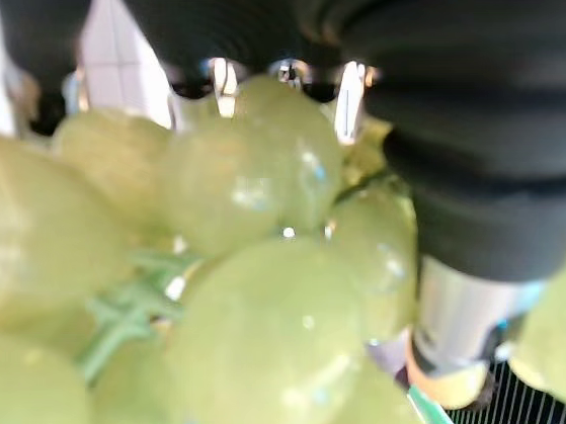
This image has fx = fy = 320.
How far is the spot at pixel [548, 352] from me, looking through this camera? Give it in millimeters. 69 mm.
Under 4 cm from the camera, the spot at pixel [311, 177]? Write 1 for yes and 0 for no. 0
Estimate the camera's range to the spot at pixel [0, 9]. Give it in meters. 0.076 m.
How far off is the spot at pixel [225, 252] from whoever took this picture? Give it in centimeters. 6.5 cm.
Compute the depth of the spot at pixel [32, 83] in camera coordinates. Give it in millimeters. 94 mm.
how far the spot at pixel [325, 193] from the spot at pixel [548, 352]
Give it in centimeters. 6.2 cm.
